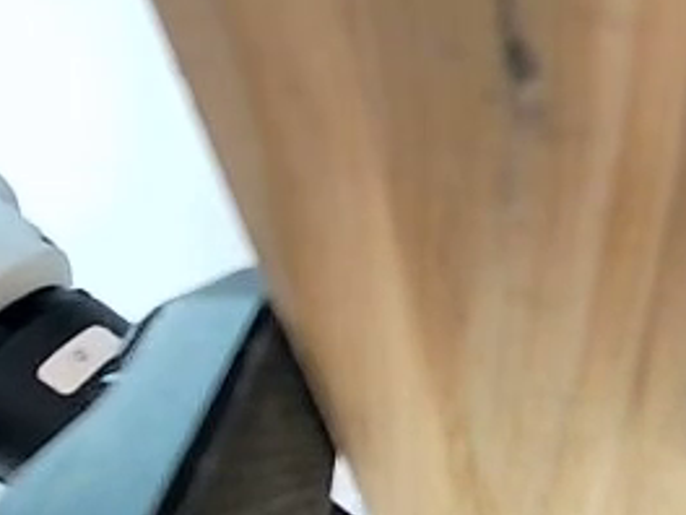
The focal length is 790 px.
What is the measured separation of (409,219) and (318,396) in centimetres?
2.6

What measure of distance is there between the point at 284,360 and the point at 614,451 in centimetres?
3.5

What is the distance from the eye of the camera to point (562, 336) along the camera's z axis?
0.221ft

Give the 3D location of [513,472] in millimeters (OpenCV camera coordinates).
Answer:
(18, 23, 82)

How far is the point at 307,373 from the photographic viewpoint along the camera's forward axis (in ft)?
0.255

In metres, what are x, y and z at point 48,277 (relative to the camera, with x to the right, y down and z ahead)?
(-0.080, 0.005, 0.240)

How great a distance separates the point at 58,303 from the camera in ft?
0.771

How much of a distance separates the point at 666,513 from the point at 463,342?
0.038 meters

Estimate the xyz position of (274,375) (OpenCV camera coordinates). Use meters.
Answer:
(-0.006, 0.010, 0.072)

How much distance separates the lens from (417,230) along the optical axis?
0.063 meters

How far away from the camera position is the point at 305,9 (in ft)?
0.183

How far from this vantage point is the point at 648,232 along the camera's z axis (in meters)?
0.060

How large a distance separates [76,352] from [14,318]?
0.070ft

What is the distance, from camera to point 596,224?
0.196 ft

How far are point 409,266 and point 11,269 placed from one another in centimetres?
18.9

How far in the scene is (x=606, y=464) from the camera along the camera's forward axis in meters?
0.079

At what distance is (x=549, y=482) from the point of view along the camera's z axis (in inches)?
3.25
